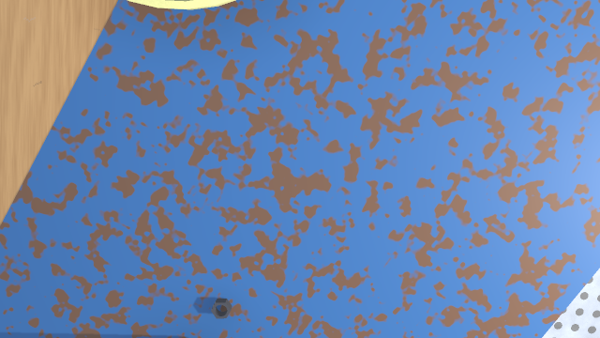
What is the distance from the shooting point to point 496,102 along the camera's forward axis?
22.3cm

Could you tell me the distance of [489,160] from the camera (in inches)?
9.00

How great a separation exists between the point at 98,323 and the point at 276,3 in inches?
7.94

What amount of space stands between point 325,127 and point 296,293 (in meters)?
0.095

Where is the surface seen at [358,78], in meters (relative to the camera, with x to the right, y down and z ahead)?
(0.030, -0.046, 0.220)

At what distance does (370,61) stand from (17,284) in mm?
229

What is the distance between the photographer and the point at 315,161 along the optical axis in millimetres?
229

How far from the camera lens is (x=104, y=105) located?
0.223 meters

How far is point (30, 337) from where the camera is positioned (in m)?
0.249

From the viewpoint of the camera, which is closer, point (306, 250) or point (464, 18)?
point (464, 18)

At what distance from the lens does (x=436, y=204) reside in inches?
9.19

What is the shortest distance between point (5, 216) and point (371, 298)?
206 millimetres

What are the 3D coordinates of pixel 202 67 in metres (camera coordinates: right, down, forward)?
(-0.049, -0.052, 0.219)

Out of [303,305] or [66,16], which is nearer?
[66,16]

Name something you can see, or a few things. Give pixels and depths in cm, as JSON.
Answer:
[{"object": "nut", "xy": [218, 313], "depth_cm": 24.4}]

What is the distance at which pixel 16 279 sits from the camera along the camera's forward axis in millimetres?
242

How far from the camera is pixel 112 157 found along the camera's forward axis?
9.00 inches
